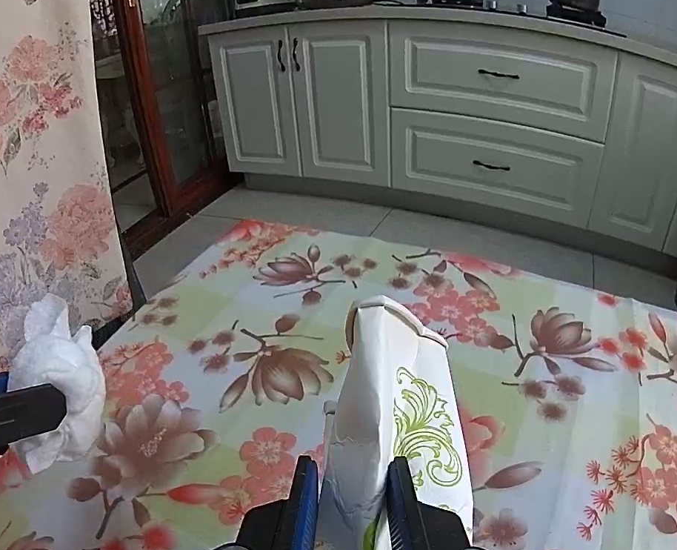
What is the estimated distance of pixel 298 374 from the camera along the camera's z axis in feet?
0.925

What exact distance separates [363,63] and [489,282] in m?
1.362

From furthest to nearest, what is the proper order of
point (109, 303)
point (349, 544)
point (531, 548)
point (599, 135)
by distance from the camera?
1. point (599, 135)
2. point (109, 303)
3. point (531, 548)
4. point (349, 544)

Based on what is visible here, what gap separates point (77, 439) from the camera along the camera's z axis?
158mm

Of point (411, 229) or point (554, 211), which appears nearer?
point (554, 211)

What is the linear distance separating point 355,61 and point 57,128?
3.927ft

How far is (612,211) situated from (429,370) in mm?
1519

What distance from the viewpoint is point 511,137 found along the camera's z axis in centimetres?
139.3

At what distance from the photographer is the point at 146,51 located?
159.1 centimetres

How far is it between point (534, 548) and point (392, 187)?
63.34 inches

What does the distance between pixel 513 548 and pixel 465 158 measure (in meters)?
1.480

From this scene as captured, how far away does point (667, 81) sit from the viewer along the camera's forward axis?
1032mm

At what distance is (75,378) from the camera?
0.505 ft

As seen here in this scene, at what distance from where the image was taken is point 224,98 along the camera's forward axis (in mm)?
1796

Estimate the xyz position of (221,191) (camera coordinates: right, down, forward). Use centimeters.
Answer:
(-54.2, -40.3, 208.4)

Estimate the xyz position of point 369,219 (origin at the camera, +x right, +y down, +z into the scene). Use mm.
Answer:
(117, -213, 1726)

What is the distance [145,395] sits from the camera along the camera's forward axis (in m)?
0.277

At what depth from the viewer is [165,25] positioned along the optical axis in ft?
5.664

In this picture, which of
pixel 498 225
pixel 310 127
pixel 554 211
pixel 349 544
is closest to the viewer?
pixel 349 544

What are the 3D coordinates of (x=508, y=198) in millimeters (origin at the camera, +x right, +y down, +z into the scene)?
(584, -284, 1509)

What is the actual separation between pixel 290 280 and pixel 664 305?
1423 mm

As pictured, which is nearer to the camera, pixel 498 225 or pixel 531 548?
pixel 531 548

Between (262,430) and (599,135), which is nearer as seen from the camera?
(262,430)
